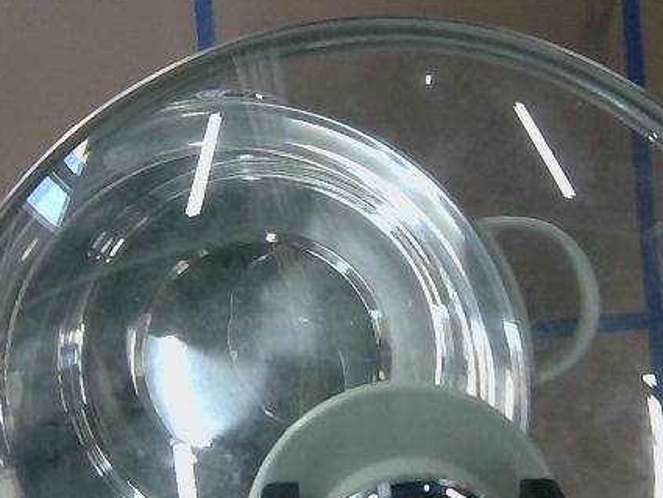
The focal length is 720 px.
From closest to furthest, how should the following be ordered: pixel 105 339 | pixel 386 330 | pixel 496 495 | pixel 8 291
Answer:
pixel 496 495
pixel 8 291
pixel 105 339
pixel 386 330

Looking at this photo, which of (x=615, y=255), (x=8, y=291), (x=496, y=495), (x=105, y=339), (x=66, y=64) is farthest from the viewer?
(x=66, y=64)

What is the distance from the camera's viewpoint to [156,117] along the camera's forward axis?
217 millimetres

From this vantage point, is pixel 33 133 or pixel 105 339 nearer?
pixel 105 339

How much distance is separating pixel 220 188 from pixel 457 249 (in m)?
0.085

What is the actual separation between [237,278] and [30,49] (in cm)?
23.6

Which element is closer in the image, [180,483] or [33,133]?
[180,483]

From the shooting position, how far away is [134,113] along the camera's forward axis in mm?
212

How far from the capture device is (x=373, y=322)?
287 millimetres

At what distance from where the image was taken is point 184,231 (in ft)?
0.826

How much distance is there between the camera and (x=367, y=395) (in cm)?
16.5

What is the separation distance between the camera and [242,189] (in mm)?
249

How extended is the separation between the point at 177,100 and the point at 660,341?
11.89 inches

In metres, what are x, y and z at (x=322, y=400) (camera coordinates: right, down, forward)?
(-0.003, 0.055, 0.263)

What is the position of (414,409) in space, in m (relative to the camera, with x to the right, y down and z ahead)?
(0.019, 0.036, 0.161)

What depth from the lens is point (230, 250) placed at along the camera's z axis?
0.266 metres

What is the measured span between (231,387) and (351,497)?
0.488 feet

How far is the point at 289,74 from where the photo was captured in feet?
0.709

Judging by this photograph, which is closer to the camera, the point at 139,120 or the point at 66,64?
the point at 139,120

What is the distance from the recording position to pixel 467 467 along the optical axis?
15.2 centimetres

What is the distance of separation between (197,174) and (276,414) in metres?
0.105

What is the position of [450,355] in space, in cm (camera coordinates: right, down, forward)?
(4.5, 4.0, 27.0)

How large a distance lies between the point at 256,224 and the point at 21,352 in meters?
0.087
